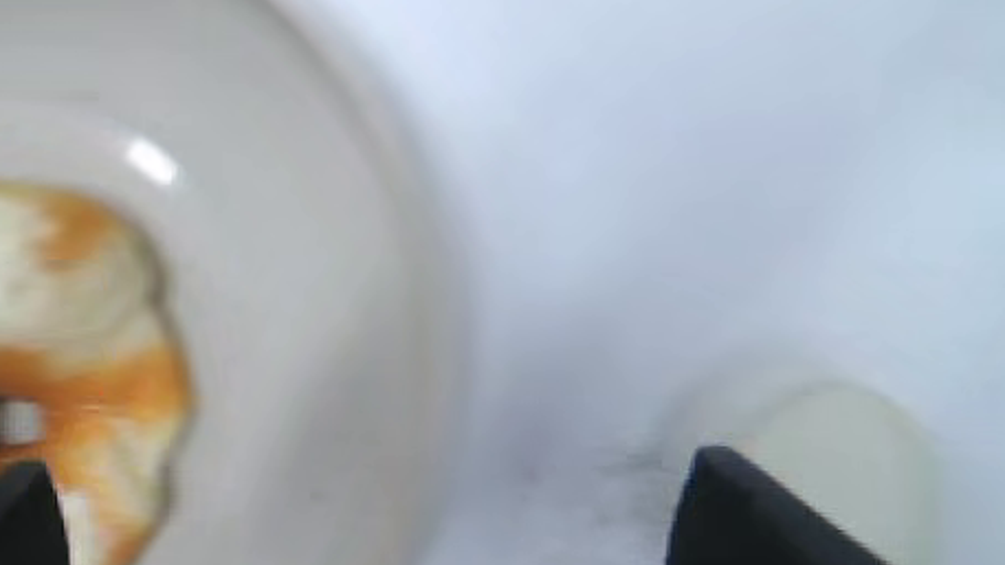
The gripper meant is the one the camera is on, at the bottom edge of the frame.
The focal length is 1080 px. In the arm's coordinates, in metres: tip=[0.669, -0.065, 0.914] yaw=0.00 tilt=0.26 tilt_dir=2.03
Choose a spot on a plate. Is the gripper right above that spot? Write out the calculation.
Plate: at (361, 295)
Where the gripper would land: (426, 342)
Gap right in the picture ≈ -0.013 m
Gap up in the picture ≈ 0.010 m
Picture right, in the arm's axes = (cos(yaw), sin(yaw)) = (cos(0.00), sin(0.00)) = (1.000, 0.000)
Picture up, in the arm's axes = (-sin(yaw), cos(yaw)) = (0.000, 1.000)
Move = gap right × picture right + gap up × picture up = -0.013 × (1.000, 0.000) + 0.010 × (0.000, 1.000) = (-0.013, 0.010) m
Target = tip + move = (0.669, -0.065) + (-0.013, 0.010) = (0.656, -0.055) m
Distance to move = √((-0.013)² + 0.010²) = 0.016 m
Lined up (within 0.02 m)? 0.016 < 0.02, so yes
